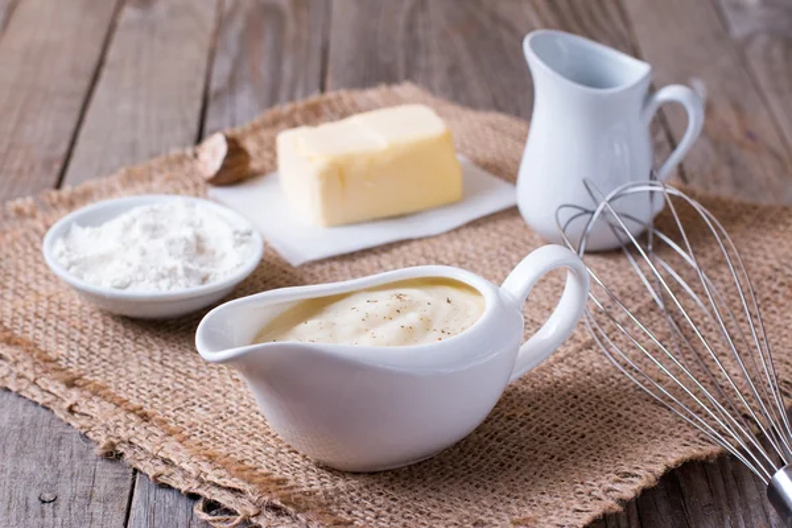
How far apart, point to point, are the nutmeg piece located at (223, 160) and the white bowl located at (143, 300)? Reply in plain English.
It's about 0.160 m.
how far away is the white ceramic pitcher located at (592, 133) from the white gravy boat located at (394, 378)
Reply in plain English.
They're about 0.232 m apart.
How far into the scene is the white paper napkin, counting from the camera? Reply in plain English.
About 0.869 m.
Would the white bowl be more than 1.8 m from the camera in this shot? (yes/no)
no
Estimate how far from the lens the block of butter is. Reply in plain English.
It's 0.868 m away.
Determine whether the white gravy boat or the white ceramic pitcher is closer to the camera. Reply in plain English.
The white gravy boat, it seems.
How far off is the nutmeg piece from whoever took this picture? Reply in plain English.
Looks like 0.898 m.
Relative to the camera, is the spot at (256, 49) farther off than the spot at (234, 252)? (yes/no)
yes
